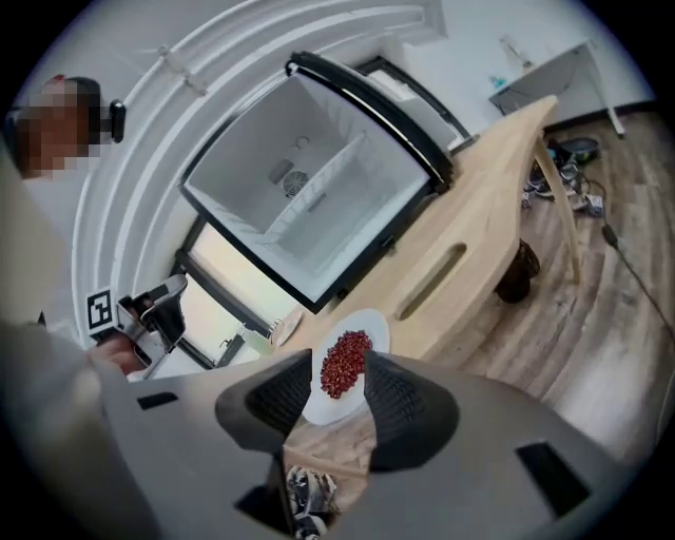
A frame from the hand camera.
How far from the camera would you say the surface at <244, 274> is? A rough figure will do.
About 116 cm
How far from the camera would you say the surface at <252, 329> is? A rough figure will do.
About 117 cm
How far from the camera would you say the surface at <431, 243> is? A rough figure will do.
About 22 cm
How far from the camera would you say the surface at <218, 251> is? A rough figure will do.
About 111 cm
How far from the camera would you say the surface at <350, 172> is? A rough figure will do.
About 47 cm
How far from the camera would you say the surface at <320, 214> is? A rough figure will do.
About 49 cm
